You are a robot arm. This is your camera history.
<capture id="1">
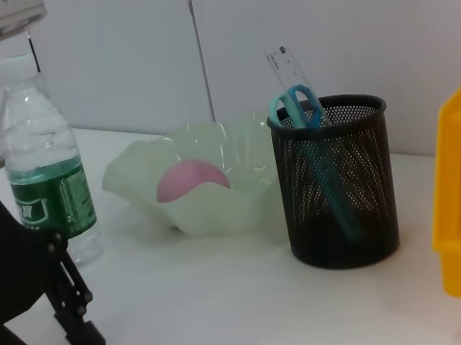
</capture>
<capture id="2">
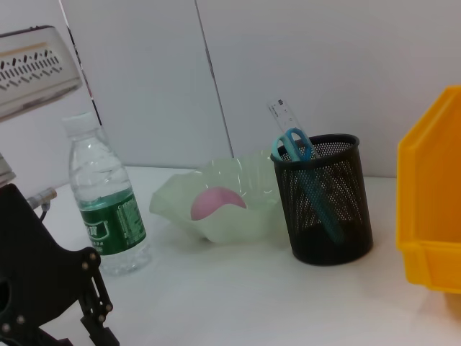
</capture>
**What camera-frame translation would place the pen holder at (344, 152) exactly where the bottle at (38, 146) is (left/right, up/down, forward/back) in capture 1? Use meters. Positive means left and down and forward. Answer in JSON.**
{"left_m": 0.225, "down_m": -0.003, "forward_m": 0.076}

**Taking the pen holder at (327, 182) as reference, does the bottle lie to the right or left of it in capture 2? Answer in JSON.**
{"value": "left"}

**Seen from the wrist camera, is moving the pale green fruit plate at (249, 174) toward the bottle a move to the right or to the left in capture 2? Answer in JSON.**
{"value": "left"}

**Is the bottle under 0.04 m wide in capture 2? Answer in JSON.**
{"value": false}

